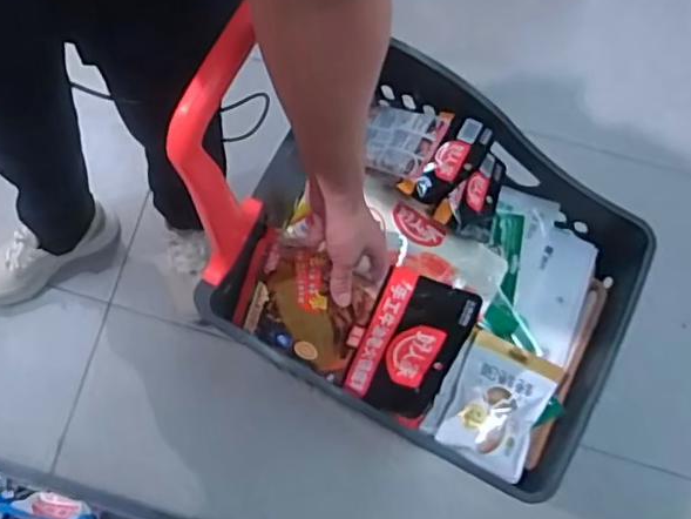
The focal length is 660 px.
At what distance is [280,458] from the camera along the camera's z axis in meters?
1.255

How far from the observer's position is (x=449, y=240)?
0.828 metres

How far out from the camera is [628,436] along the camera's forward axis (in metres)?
1.371

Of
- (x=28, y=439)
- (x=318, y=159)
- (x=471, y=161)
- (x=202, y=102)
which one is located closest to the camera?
(x=202, y=102)

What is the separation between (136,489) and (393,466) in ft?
1.554

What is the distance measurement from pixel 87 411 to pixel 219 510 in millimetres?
309

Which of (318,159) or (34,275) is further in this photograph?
(34,275)

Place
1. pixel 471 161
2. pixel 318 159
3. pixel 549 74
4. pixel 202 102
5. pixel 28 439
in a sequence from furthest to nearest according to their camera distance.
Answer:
pixel 549 74 → pixel 28 439 → pixel 471 161 → pixel 318 159 → pixel 202 102

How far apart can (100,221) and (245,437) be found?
0.500 metres

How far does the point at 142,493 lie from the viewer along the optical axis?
115.5 centimetres

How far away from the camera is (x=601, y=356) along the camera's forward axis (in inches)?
34.31

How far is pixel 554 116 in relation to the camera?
158.5cm

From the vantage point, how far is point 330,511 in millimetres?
1224

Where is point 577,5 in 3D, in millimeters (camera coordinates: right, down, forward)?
(526, -587, 1608)

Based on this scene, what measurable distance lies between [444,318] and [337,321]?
0.112 m

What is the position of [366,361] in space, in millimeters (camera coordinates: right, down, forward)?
(21, 113, 747)

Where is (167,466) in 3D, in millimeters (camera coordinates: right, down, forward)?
(-328, 381, 1181)

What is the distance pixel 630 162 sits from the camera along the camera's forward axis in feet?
4.855

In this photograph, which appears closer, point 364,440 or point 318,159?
point 318,159

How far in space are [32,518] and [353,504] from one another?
56.7 cm

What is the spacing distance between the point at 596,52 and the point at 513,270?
0.896 m

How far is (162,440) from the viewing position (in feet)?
3.928
